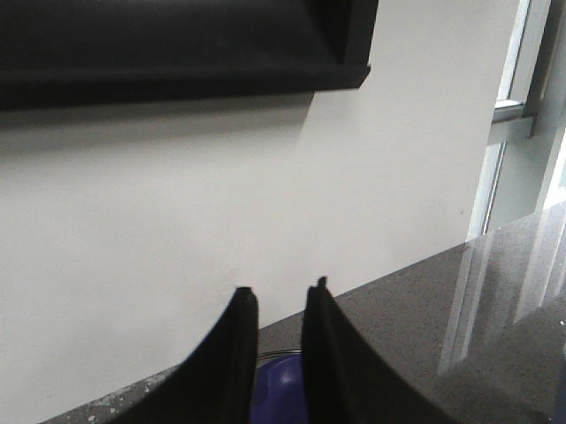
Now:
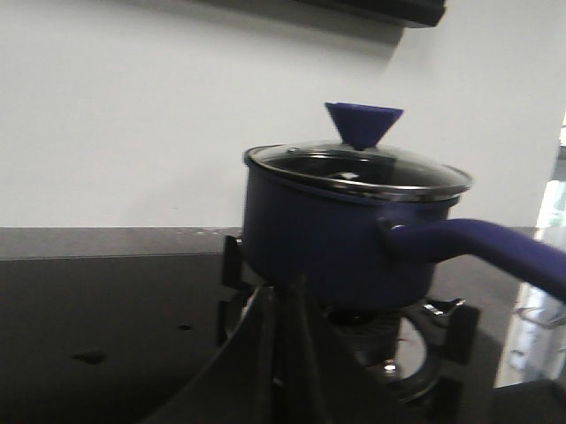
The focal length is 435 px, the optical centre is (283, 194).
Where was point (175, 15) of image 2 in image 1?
out of view
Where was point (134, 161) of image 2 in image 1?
out of view
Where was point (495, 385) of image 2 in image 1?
out of view
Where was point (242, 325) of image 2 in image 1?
on the gripper
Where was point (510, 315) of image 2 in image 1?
out of view
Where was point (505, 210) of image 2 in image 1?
[437, 239]
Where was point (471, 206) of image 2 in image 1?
[405, 249]
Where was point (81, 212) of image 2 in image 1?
out of view
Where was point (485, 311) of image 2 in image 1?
out of view
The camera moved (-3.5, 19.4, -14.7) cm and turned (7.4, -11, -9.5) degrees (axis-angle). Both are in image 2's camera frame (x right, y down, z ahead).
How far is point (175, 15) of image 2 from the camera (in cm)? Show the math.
Same point in image 1: out of view, so can't triangulate
Estimated depth ≈ 49.0 cm
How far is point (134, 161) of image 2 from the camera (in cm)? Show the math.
Same point in image 1: out of view, so can't triangulate
Estimated depth ≈ 52.1 cm
